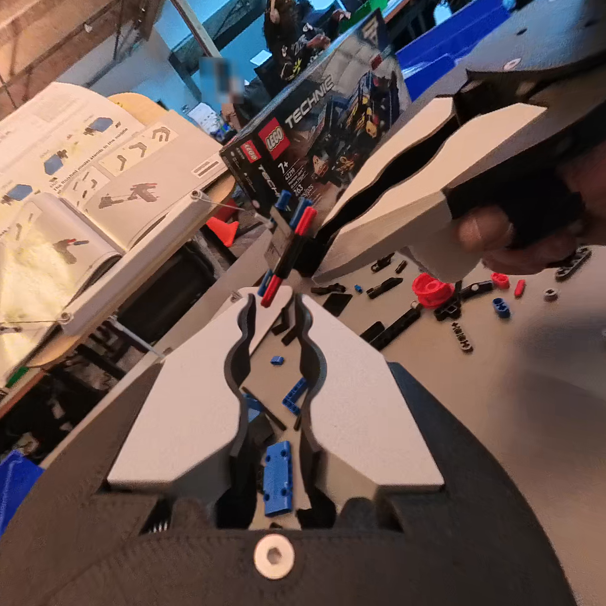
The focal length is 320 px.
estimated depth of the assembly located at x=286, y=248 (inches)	5.4
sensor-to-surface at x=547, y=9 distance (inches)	6.2
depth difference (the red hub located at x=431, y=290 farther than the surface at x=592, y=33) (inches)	6.3
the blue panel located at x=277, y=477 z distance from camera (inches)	9.6
